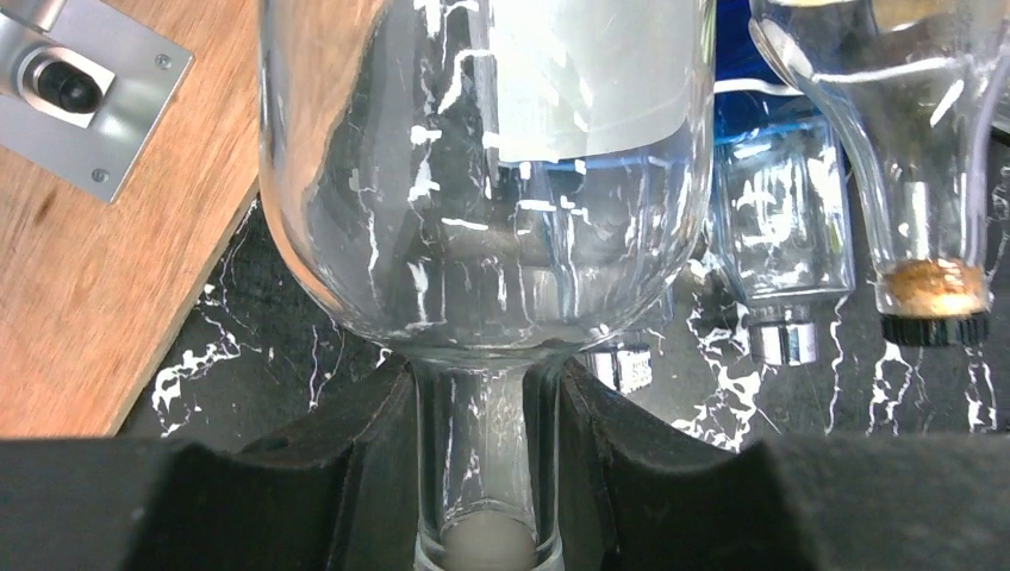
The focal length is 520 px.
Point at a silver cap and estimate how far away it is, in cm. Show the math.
Position in the image: (784, 342)
Endpoints: (782, 324), (785, 365)
Span in pixels = sqrt((785 - 782)^2 + (365 - 324)^2) = 41 px
Physical span ≈ 2.2 cm
Depth = focal length * physical span / span in pixels = 520 * 2.2 / 41 = 27.9 cm
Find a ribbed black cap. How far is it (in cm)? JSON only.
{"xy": [914, 332], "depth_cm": 16.8}
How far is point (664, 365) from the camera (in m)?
0.33
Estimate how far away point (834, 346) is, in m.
0.33
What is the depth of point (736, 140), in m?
0.26
